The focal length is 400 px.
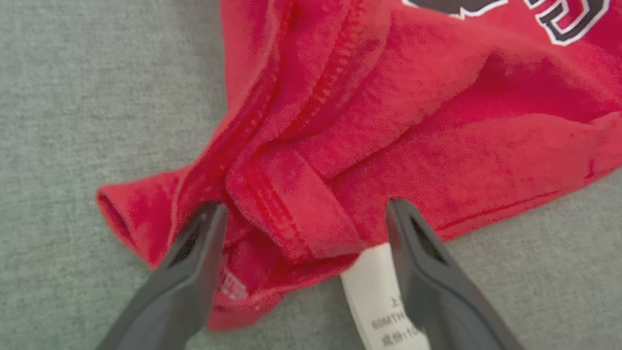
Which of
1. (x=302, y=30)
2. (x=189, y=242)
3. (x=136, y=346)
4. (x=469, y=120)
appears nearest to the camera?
(x=136, y=346)

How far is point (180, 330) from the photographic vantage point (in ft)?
0.239

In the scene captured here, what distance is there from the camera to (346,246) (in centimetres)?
10.1

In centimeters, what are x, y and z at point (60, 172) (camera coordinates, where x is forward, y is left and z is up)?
(9.9, 6.5, 0.1)

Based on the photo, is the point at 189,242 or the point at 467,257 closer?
the point at 189,242

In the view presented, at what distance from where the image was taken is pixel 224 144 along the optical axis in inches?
3.89

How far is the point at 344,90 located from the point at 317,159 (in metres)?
0.021

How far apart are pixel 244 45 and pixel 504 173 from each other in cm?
9.2

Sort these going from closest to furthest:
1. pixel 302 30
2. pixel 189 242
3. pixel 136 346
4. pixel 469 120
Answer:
pixel 136 346
pixel 189 242
pixel 302 30
pixel 469 120

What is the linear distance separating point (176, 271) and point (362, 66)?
0.246ft

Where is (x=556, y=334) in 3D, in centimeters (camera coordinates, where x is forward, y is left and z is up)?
(12.3, -7.3, -4.8)

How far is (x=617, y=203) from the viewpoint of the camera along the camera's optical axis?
15.1 cm

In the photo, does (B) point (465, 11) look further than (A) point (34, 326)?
Yes

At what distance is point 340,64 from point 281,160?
31mm

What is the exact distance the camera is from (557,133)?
14.2 centimetres

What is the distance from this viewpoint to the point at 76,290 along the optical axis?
0.091 metres

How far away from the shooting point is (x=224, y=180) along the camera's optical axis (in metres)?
0.103

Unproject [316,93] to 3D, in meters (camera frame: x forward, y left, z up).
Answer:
(0.106, -0.001, 0.022)

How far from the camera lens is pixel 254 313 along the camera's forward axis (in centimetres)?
9.8

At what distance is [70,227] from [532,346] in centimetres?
13.0

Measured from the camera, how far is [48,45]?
112 mm

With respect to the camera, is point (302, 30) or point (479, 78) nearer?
point (302, 30)

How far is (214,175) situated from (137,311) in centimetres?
4.0
